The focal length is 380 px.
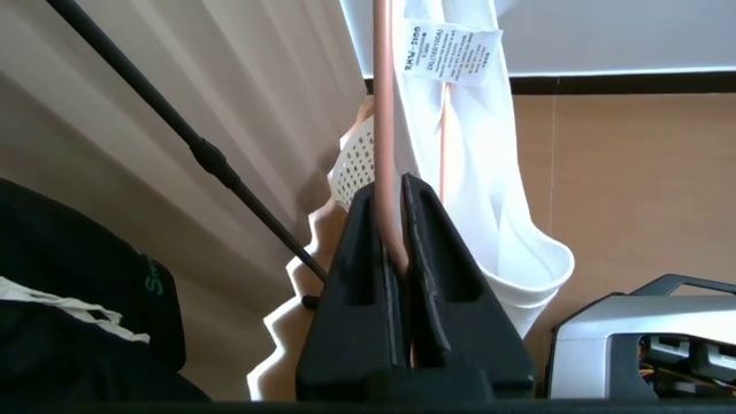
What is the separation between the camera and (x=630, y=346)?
735mm

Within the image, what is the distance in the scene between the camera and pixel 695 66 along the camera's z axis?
1.154 m

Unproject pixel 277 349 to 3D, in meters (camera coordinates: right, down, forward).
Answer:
(-0.281, 0.459, 1.197)

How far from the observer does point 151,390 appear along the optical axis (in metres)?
0.432

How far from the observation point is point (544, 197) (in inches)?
47.70

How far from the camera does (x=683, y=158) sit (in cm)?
112.4

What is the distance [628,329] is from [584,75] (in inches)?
37.09

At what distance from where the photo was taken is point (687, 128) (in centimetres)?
117.1

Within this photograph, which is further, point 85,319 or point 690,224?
point 690,224

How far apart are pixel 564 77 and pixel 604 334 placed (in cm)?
96.0

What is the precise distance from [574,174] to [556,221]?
189 mm

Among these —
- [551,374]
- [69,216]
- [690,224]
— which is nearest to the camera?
[69,216]

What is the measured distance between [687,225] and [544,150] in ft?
1.516

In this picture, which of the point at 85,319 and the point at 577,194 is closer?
the point at 85,319

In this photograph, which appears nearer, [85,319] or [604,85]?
[85,319]

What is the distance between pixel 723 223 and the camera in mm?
994

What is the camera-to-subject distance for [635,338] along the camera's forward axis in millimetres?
736

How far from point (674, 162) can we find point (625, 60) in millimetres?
370

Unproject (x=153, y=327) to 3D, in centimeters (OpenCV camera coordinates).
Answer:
(-31.2, 17.8, 54.6)

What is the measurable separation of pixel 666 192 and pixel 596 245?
26.5 cm

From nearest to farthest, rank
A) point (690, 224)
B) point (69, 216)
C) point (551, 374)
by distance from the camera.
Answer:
point (69, 216) < point (551, 374) < point (690, 224)

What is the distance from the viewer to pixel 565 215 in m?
1.155

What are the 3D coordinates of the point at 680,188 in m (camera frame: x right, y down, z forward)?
(0.924, -0.055, 1.081)
